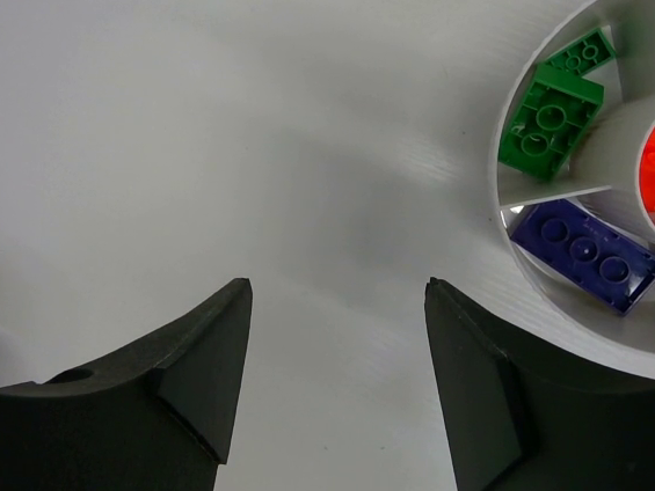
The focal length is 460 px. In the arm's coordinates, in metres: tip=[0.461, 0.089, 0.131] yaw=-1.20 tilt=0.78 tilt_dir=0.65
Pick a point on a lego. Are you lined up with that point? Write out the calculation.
Lego: at (611, 266)
Going straight down, the gripper lands at: (399, 232)
Error right in the picture ≈ 0.109 m
Error up in the picture ≈ -0.008 m
Picture right, in the arm's axes = (cos(yaw), sin(yaw)) = (cos(-1.20), sin(-1.20)) = (0.362, -0.932)
Picture up, in the arm's axes = (-sin(yaw), cos(yaw)) = (0.932, 0.362)
Move = error right * picture right + error up * picture up = 0.109 * (0.362, -0.932) + (-0.008) * (0.932, 0.362) = (0.032, -0.104) m
New position = tip + move = (0.461, 0.089) + (0.032, -0.104) = (0.493, -0.015) m
Length of the move = sqrt(0.032^2 + (-0.104)^2) = 0.109 m
Lined up (within 0.02 m)? 0.109 >= 0.02, so no
